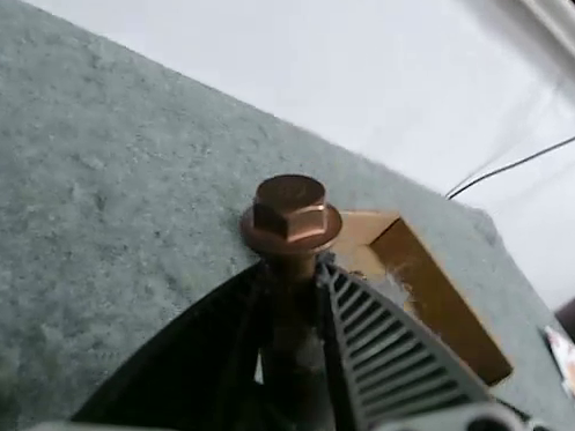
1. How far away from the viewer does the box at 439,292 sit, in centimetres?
approx. 43.5 cm
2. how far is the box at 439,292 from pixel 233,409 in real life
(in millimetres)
approx. 371 mm
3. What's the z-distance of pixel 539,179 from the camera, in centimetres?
approx. 80.6 cm
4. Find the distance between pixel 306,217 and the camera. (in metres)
approx. 0.103 m
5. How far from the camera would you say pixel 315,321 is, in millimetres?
approx. 122 mm
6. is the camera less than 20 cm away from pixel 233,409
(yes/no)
yes
